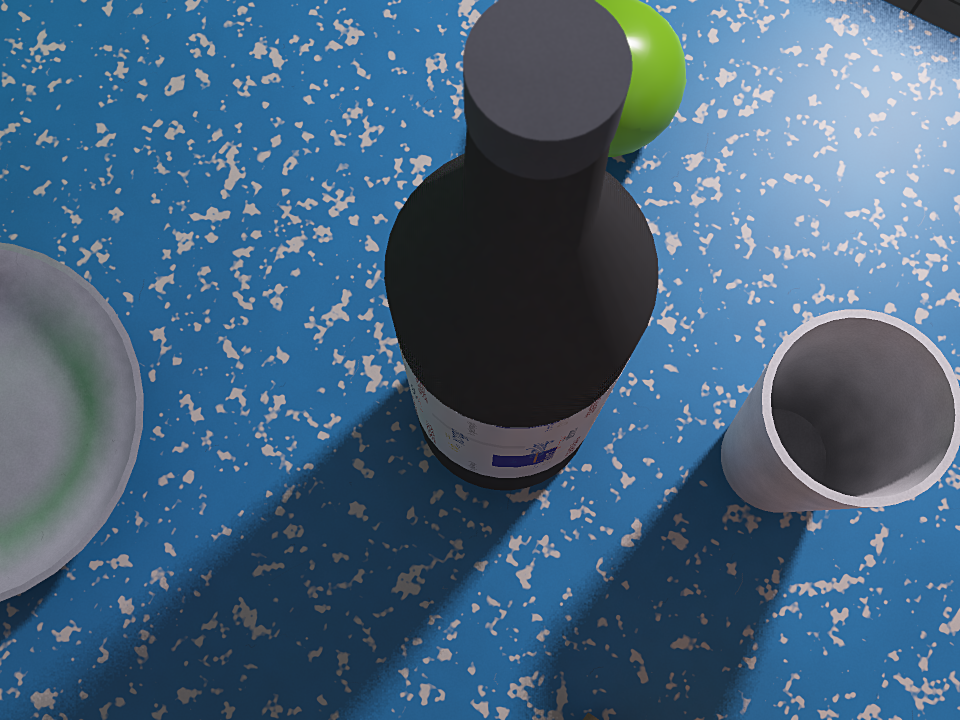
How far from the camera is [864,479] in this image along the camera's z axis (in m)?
0.429

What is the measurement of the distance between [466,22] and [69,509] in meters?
0.286

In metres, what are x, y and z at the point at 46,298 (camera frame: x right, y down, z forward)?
(-0.187, -0.027, 0.484)

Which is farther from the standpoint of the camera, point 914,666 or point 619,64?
point 914,666

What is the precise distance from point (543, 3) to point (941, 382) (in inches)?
9.60

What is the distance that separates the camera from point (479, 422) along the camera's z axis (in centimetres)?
33.6

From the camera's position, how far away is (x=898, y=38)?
53.3cm

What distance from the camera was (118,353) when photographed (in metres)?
0.471

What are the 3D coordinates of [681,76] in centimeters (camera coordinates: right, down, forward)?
(8.6, -12.1, 47.7)

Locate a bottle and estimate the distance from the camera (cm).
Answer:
[524,250], 24.8 cm

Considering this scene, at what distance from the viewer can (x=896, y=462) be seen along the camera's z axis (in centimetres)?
40.9

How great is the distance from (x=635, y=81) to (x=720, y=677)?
0.816ft

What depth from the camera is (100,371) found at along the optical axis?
480mm

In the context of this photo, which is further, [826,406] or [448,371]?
[826,406]

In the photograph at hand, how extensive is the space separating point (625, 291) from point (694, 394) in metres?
0.216

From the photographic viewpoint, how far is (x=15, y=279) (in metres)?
0.483

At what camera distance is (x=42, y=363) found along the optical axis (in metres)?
0.489
